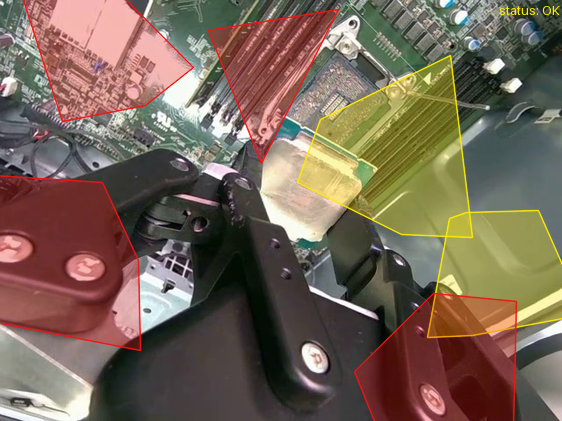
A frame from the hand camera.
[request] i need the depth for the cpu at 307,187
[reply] 14.6 cm
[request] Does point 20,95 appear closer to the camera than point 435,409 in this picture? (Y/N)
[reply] N
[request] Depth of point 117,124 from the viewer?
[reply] 26.4 cm
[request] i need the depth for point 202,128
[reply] 26.5 cm
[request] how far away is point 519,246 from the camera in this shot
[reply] 18.5 cm
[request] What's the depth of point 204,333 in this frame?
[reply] 6.4 cm
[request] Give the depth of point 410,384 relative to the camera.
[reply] 6.8 cm
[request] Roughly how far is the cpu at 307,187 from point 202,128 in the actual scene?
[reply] 14.8 cm
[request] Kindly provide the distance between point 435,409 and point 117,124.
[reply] 27.1 cm
